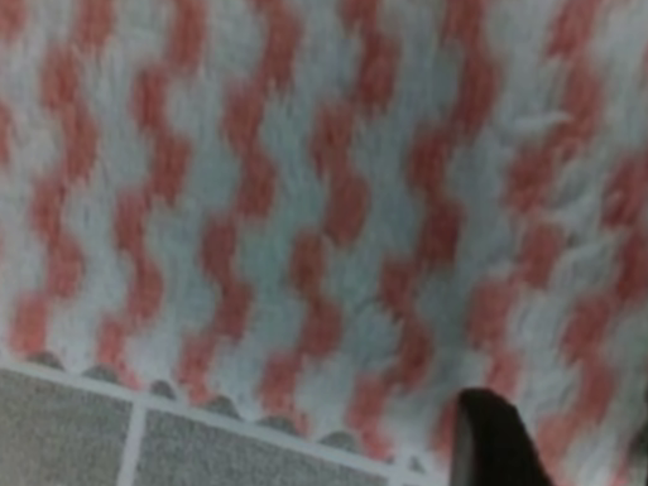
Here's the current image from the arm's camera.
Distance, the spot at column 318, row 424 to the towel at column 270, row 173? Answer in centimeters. About 4.6 centimetres
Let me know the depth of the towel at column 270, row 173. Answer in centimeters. About 12.9 centimetres
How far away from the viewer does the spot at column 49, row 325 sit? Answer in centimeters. About 13.8 centimetres
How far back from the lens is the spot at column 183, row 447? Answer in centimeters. About 14.2 centimetres
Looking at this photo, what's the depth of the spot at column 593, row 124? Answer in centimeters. About 12.3 centimetres
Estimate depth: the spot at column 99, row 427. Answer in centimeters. About 14.1 centimetres
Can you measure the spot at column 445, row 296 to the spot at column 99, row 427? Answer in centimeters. About 6.9 centimetres
